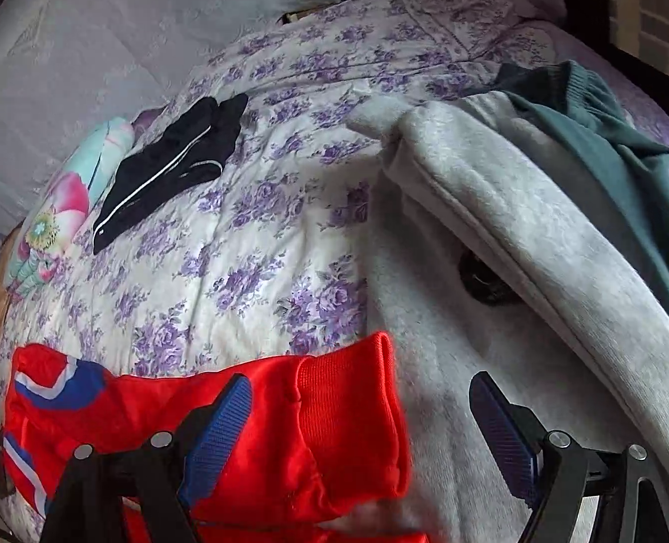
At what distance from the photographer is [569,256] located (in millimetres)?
101

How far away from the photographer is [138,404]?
0.590 ft

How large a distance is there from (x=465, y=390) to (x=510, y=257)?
0.200ft

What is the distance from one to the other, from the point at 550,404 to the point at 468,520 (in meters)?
0.06

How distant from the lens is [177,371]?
0.21 m

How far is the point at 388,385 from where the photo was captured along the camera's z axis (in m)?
0.12

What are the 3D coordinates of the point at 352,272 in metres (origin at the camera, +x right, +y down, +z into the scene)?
(0.012, 0.001, 0.208)

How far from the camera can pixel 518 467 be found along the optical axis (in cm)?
5.9

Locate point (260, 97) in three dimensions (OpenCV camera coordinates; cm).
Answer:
(-12.9, -29.1, 44.7)

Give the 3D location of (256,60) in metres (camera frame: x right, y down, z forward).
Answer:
(-0.150, -0.381, 0.449)

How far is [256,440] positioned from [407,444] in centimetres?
7.8

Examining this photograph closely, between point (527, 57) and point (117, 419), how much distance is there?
2.065ft

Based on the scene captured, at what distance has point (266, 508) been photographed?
12.0 centimetres

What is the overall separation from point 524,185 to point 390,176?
0.08 metres

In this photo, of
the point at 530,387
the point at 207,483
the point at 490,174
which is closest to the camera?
the point at 207,483

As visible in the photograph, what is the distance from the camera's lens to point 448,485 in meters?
0.09

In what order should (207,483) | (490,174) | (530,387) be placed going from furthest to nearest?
(490,174)
(530,387)
(207,483)

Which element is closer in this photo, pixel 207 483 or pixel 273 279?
pixel 207 483

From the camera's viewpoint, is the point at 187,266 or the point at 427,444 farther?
the point at 187,266

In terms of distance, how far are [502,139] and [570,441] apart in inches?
5.77

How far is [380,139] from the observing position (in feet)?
0.60

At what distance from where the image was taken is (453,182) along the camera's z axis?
0.13 meters

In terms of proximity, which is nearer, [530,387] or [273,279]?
[530,387]
